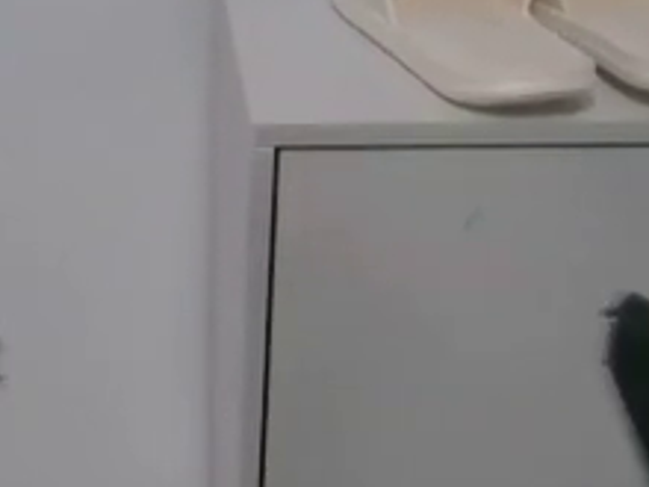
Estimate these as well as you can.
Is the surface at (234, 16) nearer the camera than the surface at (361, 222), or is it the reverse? Out of the surface at (234, 16) and the surface at (361, 222), closest to the camera is the surface at (361, 222).
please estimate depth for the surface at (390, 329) The surface at (390, 329) sits 43 cm from the camera.
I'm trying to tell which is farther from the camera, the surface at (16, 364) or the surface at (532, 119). Checking the surface at (16, 364) against the surface at (532, 119), the farther from the camera turns out to be the surface at (16, 364).
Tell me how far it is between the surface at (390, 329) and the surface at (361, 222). The surface at (390, 329) and the surface at (361, 222) are 6 cm apart.
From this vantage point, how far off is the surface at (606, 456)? The z-distance from the camera to the surface at (606, 456) is 49 cm.
